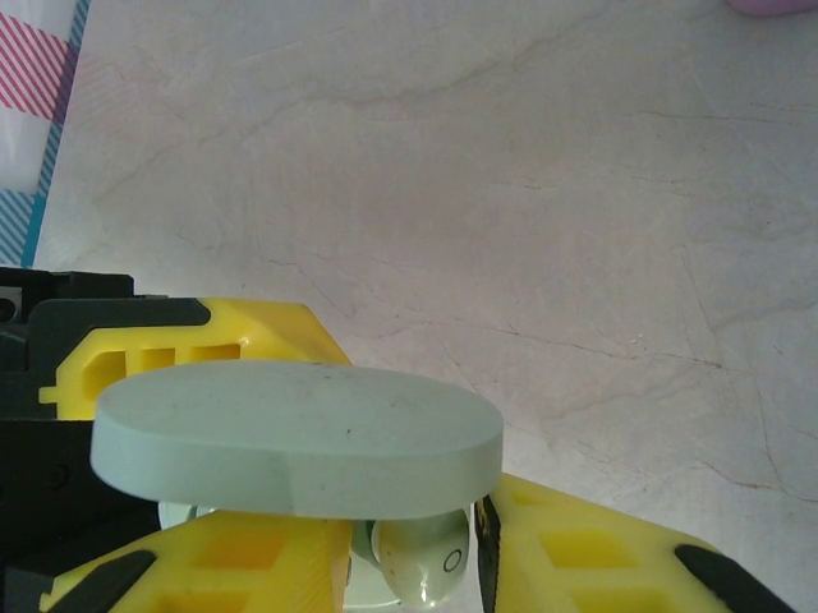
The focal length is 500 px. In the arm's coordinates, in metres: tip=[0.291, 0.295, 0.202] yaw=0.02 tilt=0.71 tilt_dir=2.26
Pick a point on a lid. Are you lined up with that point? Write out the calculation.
Lid: at (294, 441)
Where the gripper would land if lowered straight down: (411, 497)
Offset right in the image ≈ 0.005 m (as if seen from straight overhead; perspective puts the point's pixel left of the landing spot)
Offset up in the image ≈ 0.017 m
Image right, in the arm's axes = (cos(yaw), sin(yaw)) = (cos(0.02), sin(0.02)) = (1.000, 0.020)
Image up, in the arm's axes = (-sin(yaw), cos(yaw)) = (-0.020, 1.000)
Move = offset right · image right + offset up · image up = 0.005 · (1.000, 0.020) + 0.017 · (-0.020, 1.000) = (0.005, 0.017) m
New position = tip + move = (0.291, 0.295) + (0.005, 0.017) = (0.296, 0.312) m
Length of the move = √(0.005² + 0.017²) = 0.018 m
Lined up (within 0.02 m)? 0.018 < 0.02, so yes
